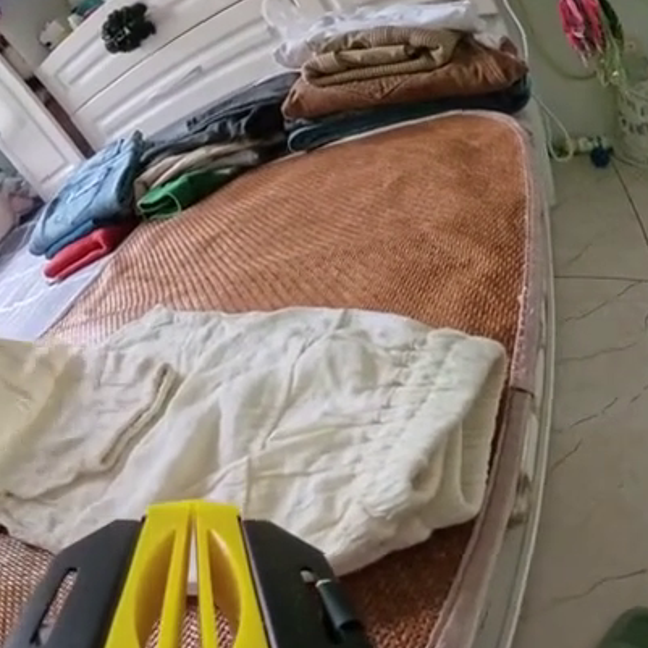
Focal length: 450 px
1. Does the camera see pixel (404, 471) at a greater distance than pixel (83, 133)? Reply YES or NO.
NO.
2. Does the camera see pixel (315, 417) at a greater distance than pixel (419, 535)? Reply YES or NO.
YES.
3. Does the camera see pixel (566, 462) at a greater distance than pixel (256, 281)? Reply YES or NO.
YES.
4. Estimate the camera's range to pixel (370, 302). Report lengths in centimeters. Round it.
Depth: 32 centimeters.
